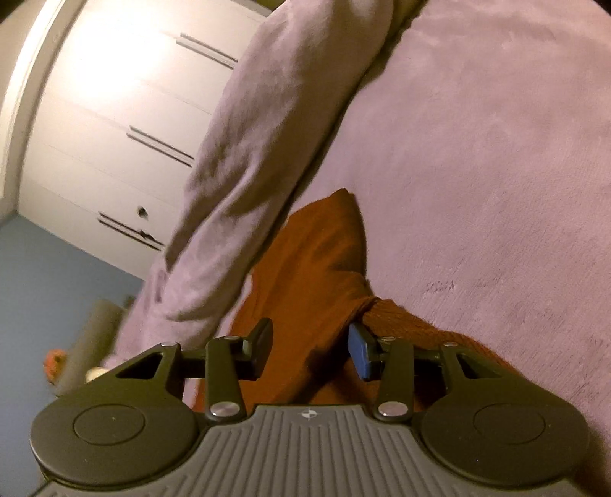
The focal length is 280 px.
<question>camera to the point at <501, 90> distance pls
(Unit: cm)</question>
<answer>12.6 cm</answer>
<question>So how far away from us is the point at <252, 46> in this picture? (Unit: cm)</question>
<answer>31.6 cm</answer>
<question>Tell me the distance from the viewpoint to the point at <190, 229>. (Unit: cm)</question>
<answer>46.5 cm</answer>
<question>Find the distance between the point at <110, 340> and the camera. (Unit: cm)</question>
<answer>142.6 cm</answer>
<question>Can you tell how far the point at <439, 107> is from the camera? (Unit: cm)</question>
<answer>17.9 cm</answer>
<question>i need the depth for the point at <285, 31>
(Unit: cm)</question>
<answer>29.5 cm</answer>
<question>How far does the camera sit from the point at <206, 47>? (Unit: cm)</question>
<answer>148.6 cm</answer>
